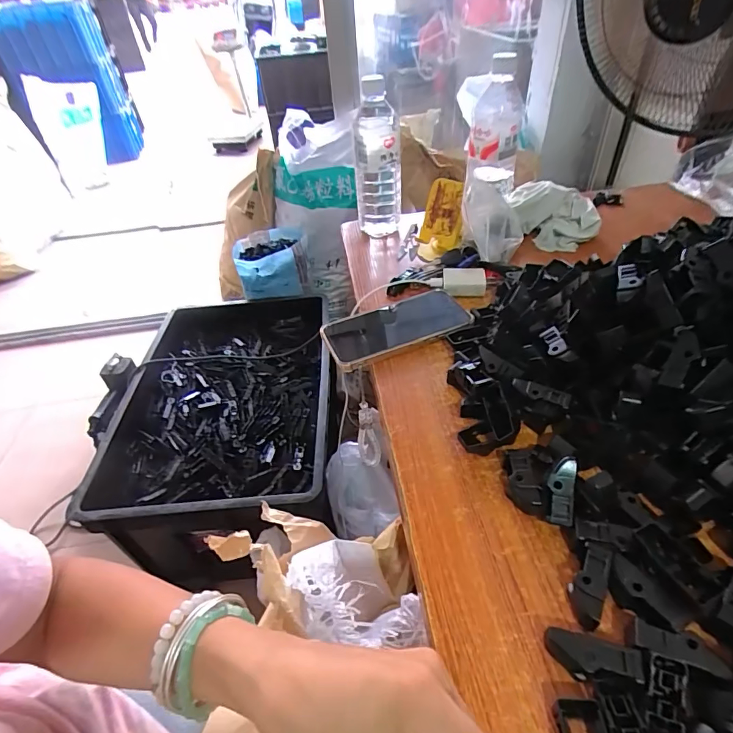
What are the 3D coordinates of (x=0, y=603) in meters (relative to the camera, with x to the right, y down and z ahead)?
(-0.204, 0.132, 0.239)

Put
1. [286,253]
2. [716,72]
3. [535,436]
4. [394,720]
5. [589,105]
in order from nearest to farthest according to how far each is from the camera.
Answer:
1. [394,720]
2. [535,436]
3. [716,72]
4. [286,253]
5. [589,105]

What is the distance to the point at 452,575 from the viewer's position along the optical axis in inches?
11.75

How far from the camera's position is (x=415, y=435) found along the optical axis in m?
0.39

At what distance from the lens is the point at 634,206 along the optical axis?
692 mm

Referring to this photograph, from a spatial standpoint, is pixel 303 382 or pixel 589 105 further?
pixel 589 105

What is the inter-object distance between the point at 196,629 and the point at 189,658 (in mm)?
13

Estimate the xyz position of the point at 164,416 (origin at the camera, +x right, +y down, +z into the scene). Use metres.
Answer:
(-0.422, 0.104, 0.896)

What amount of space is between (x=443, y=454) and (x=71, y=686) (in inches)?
13.03

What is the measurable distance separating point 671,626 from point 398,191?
1.909 feet

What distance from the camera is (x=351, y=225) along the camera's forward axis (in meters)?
0.73

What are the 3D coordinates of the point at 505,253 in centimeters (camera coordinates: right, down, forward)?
(18.0, -14.6, 55.5)

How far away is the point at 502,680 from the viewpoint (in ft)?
0.83

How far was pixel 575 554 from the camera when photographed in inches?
11.91

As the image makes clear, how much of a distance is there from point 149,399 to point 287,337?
13.33 inches

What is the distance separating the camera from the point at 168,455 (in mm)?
818

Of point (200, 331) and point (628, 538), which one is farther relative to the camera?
point (200, 331)

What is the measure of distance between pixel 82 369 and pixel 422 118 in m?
1.48

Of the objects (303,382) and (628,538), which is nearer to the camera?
(628,538)

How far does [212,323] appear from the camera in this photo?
1106 millimetres

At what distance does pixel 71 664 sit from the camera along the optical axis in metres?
0.27

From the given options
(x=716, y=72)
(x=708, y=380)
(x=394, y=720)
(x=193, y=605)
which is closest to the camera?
(x=394, y=720)

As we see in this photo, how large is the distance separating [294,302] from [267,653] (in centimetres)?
94.4
